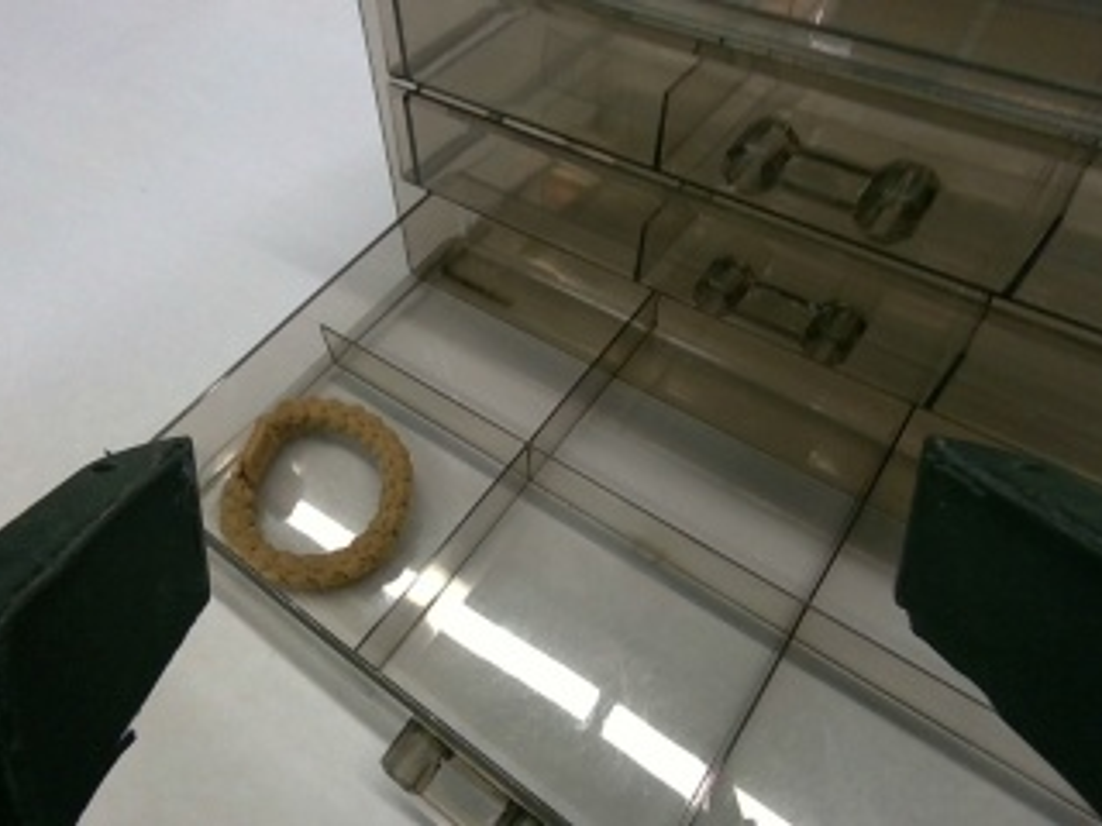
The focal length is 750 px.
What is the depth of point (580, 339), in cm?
22.5
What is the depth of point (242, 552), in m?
0.185
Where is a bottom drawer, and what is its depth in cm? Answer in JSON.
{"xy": [594, 628], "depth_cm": 17.5}
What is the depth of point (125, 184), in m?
0.297
